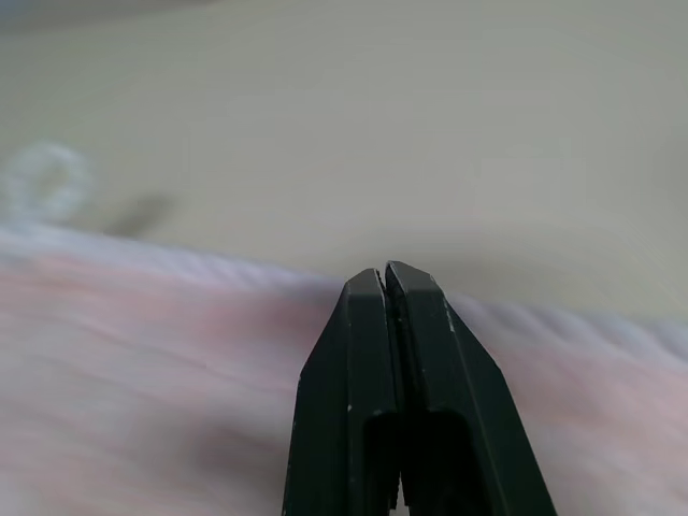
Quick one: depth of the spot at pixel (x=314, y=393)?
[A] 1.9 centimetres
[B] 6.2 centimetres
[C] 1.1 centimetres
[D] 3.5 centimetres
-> [B] 6.2 centimetres
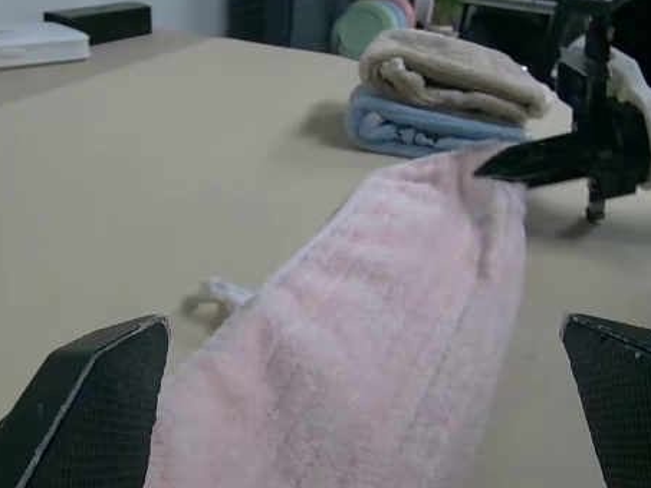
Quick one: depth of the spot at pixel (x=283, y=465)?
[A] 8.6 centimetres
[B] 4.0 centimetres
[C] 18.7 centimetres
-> [C] 18.7 centimetres
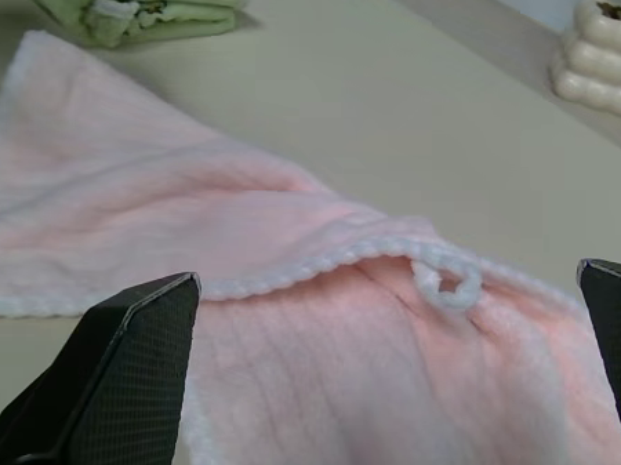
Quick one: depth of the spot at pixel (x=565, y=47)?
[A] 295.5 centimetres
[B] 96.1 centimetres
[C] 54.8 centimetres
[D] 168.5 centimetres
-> [C] 54.8 centimetres
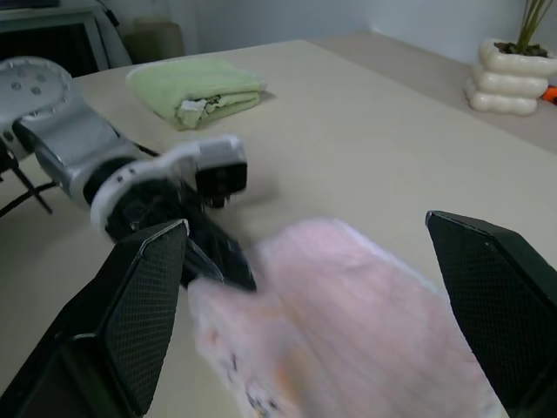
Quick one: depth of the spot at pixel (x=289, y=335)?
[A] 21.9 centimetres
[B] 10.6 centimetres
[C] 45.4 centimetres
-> [A] 21.9 centimetres
